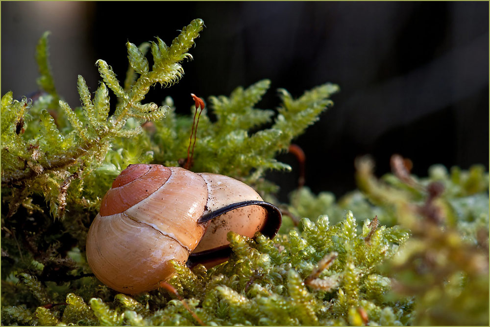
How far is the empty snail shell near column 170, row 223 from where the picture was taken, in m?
0.052 meters
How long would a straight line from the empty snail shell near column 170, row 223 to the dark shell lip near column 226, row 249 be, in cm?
0.9 centimeters
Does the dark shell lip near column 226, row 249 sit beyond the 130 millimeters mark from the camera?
no
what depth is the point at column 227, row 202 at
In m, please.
0.055 meters
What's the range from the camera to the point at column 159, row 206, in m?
0.052 meters
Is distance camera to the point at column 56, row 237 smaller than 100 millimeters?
yes
